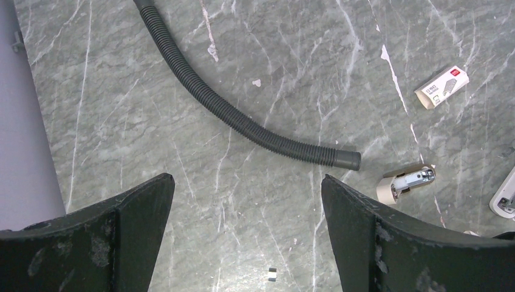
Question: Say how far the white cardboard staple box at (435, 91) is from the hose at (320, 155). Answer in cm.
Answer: 16.5 centimeters

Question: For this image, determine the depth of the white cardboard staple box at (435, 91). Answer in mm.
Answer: 328 millimeters

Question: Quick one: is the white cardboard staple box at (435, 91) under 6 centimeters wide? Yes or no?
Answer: Yes

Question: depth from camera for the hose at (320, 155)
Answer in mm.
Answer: 334 millimeters

